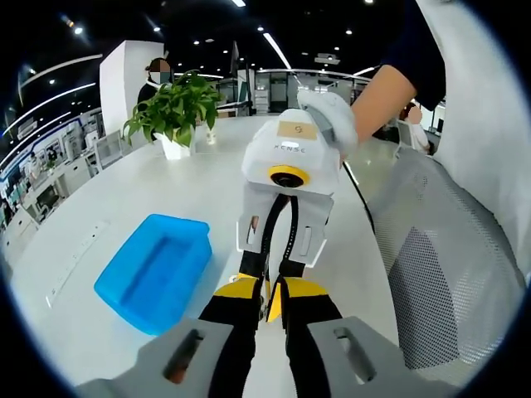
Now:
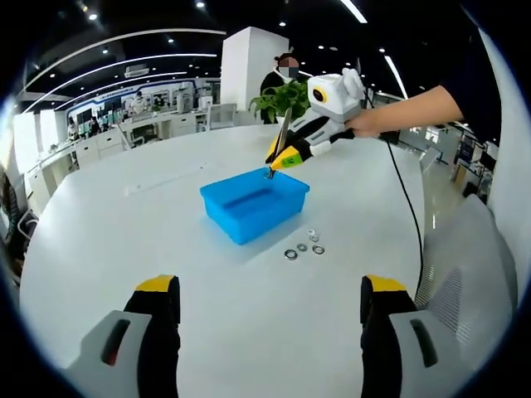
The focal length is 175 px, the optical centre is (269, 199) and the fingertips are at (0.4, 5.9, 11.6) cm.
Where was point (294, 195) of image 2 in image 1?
[196, 241]
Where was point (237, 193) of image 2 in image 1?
[135, 265]
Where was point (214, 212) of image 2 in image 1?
[119, 309]
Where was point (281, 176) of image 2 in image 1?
[174, 220]
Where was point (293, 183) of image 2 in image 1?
[189, 226]
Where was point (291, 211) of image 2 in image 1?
[201, 265]
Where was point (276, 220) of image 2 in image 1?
[189, 287]
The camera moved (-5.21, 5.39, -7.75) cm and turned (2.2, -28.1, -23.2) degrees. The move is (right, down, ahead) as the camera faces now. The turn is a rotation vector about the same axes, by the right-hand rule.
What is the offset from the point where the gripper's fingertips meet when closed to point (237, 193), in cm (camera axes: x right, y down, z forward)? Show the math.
Match in image 1: (135, 265)
Lens distortion: significant, but it mostly cancels in the depth
With the camera's turn undone = (135, 265) rotated by (-2.2, 28.1, 23.2) degrees = (226, 226)
Parallax in y = 226 − 193 = 33 px
Pixels from centre = 226 − 199 = 27 px
Depth = (focal length × move down − pixels from centre × move ahead) / parallax = (175 × 5.39 − 27 × (-7.75)) / 33 = (943.25 − (-209.25)) / 33 = 1152.5 / 33 = 34.9 cm
Right of the camera = (x − centre x) × depth / focal length = (237 − 269) × 34.9 / 175 = -6.4 cm
Down from the camera = (y − centre y) × depth / focal length = (193 − 199) × 34.9 / 175 = -1.2 cm
Offset = (right, down, depth) − fingertips = (-6.4, -1.2, 34.9) − (0.4, 5.9, 11.6) = (-6.8, -7.1, 23.3) cm
Between the fingers? no
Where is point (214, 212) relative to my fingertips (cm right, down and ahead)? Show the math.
Match in image 1: (119, 309)
Lens distortion: too large to triangulate
Depth ≈ 27.0 cm
Right of the camera ≈ -8.7 cm
Down from the camera ≈ 2.1 cm
Offset = (right, down, depth) − fingertips = (-8.7, 2.1, 27.0) − (0.4, 5.9, 11.6) = (-9.1, -3.8, 15.4) cm
Between the fingers? no
